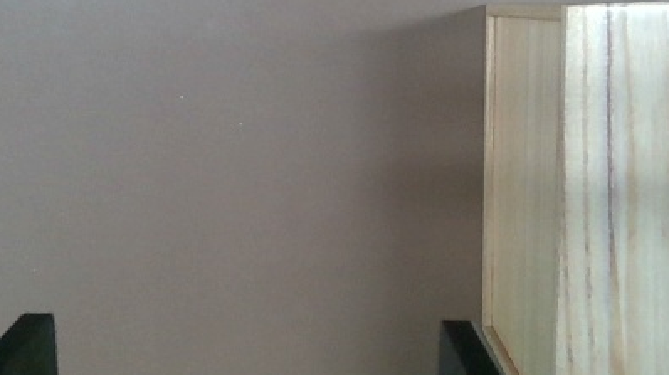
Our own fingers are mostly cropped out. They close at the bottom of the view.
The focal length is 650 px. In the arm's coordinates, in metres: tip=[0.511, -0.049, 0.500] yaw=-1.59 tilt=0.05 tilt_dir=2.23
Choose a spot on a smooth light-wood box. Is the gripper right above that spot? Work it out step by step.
Smooth light-wood box: pixel (651, 296)
Spot straight below the gripper: (298, 113)
Gap right in the image: about 0.256 m
Gap up in the image: about -0.112 m
Image right, in the arm's axes = (cos(yaw), sin(yaw)) = (cos(-1.59), sin(-1.59)) = (-0.019, -1.000)
Image up, in the arm's axes = (-sin(yaw), cos(yaw)) = (1.000, -0.019)
Move = gap right * image right + gap up * image up = 0.256 * (-0.019, -1.000) + (-0.112) * (1.000, -0.019) = (-0.117, -0.254) m
New position = tip + move = (0.511, -0.049) + (-0.117, -0.254) = (0.394, -0.303) m
Length of the move = sqrt((-0.117)^2 + (-0.254)^2) = 0.280 m
Lined up (within 0.02 m)? 0.280 >= 0.02, so no
